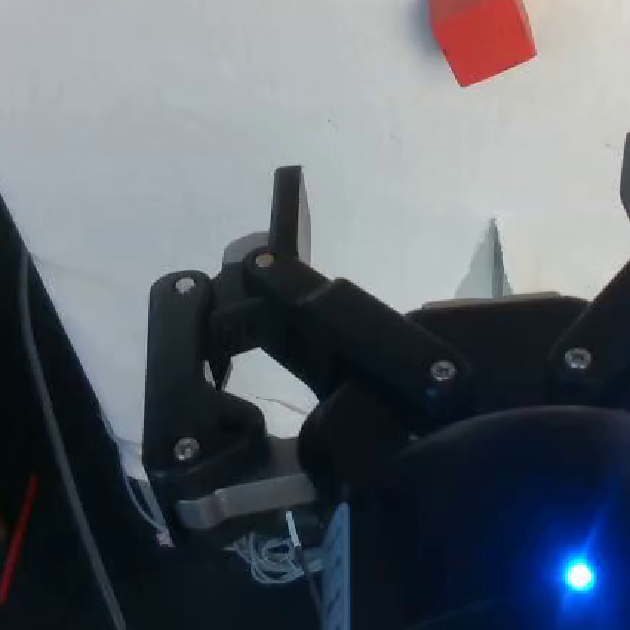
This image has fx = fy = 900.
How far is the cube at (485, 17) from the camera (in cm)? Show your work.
Physical span ≈ 5.4 cm
Edges: (434, 40), (522, 2)
Span in pixels = √((522 − 434)² + (40 − 2)²) = 96 px
Depth = focal length × physical span ÷ span in pixels = 900 × 5.4 ÷ 96 = 50.6 cm
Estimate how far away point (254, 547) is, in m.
1.069
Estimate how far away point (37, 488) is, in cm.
120.7
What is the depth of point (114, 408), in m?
0.898
